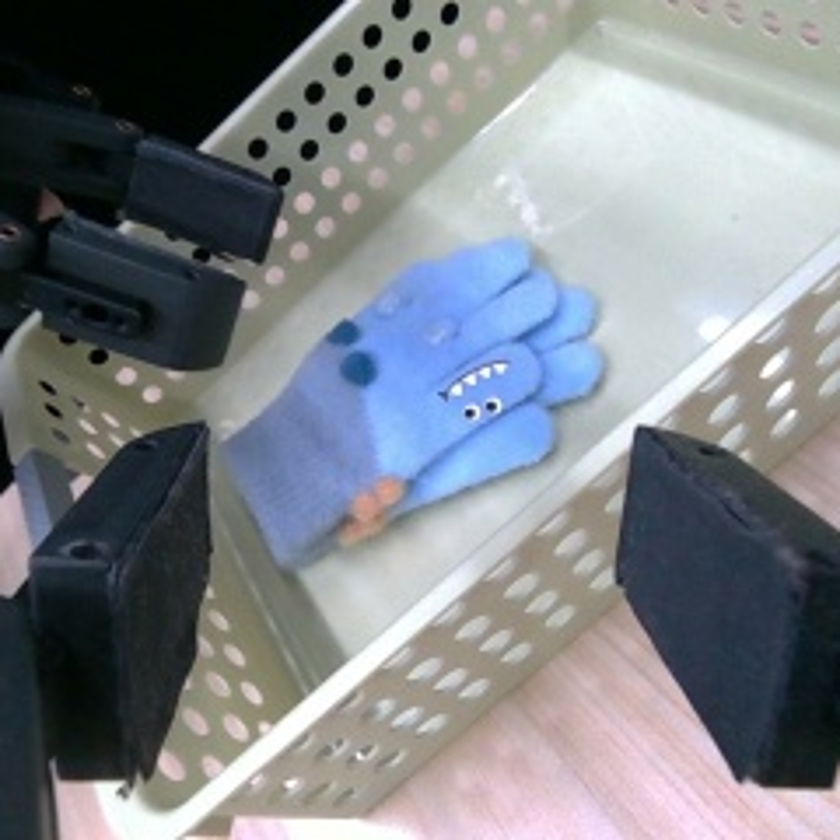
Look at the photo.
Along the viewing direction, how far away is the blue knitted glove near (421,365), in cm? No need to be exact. 26 cm
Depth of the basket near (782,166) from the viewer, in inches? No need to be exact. 10 in
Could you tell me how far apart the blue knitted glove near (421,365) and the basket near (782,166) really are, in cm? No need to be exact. 13 cm
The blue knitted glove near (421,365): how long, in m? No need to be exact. 0.13 m
